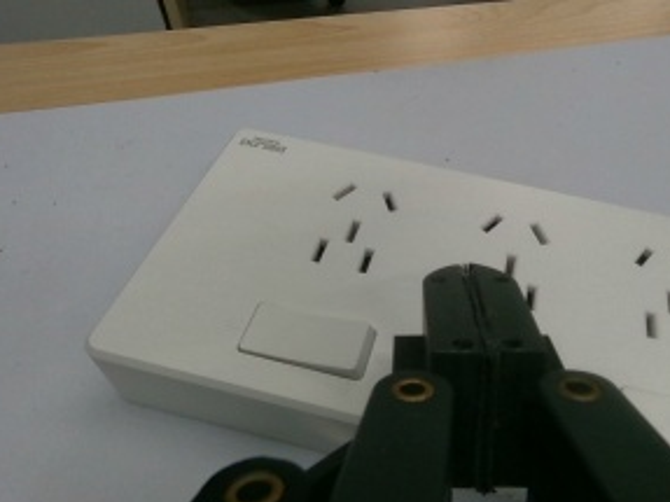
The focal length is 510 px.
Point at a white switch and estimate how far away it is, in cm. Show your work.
Pixel: (320, 344)
Endpoints: (251, 324), (369, 353)
Size in the image = sqrt((369 - 251)**2 + (353 - 324)**2) = 122 px
Actual size ~ 2.9 cm
Distance = focal length * actual size / size in the image = 510 * 2.9 / 122 = 12.1 cm
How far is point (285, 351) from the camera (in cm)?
11.5
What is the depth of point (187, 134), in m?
0.196
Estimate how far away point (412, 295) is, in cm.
12.8
